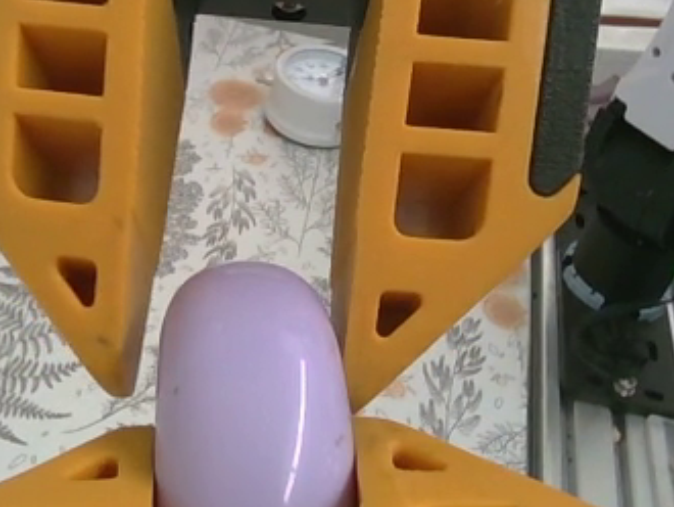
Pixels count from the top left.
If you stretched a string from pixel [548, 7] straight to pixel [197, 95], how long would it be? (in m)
Around 0.606 metres.
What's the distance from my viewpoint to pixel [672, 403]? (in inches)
About 20.2 inches.
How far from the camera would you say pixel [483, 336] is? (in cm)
53.6 centimetres, roughly.
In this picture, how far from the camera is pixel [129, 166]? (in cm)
Approximately 9.3 centimetres.
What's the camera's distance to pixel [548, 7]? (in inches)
The camera is 3.8 inches from pixel [548, 7].
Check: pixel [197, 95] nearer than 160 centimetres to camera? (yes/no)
yes
